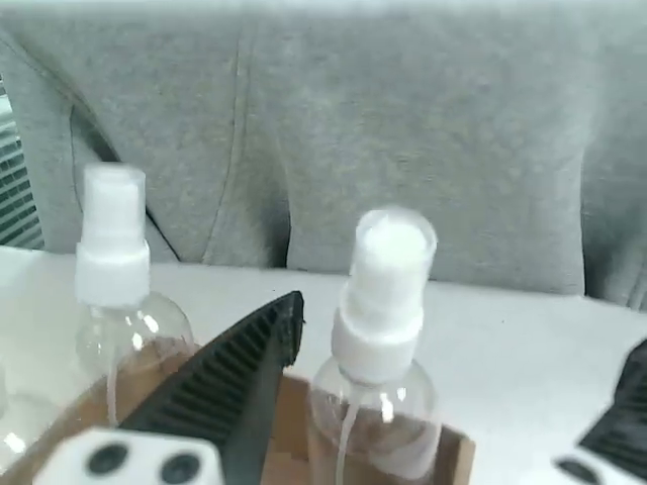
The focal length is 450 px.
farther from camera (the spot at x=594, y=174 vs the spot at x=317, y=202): spot at x=317, y=202
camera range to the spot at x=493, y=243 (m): 0.305
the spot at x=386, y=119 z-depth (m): 0.261
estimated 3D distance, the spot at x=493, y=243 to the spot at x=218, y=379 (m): 0.249
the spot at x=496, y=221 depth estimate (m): 0.293
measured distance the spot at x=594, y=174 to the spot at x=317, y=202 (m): 0.170
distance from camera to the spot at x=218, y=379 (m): 0.095
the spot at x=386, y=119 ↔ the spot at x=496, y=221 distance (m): 0.100
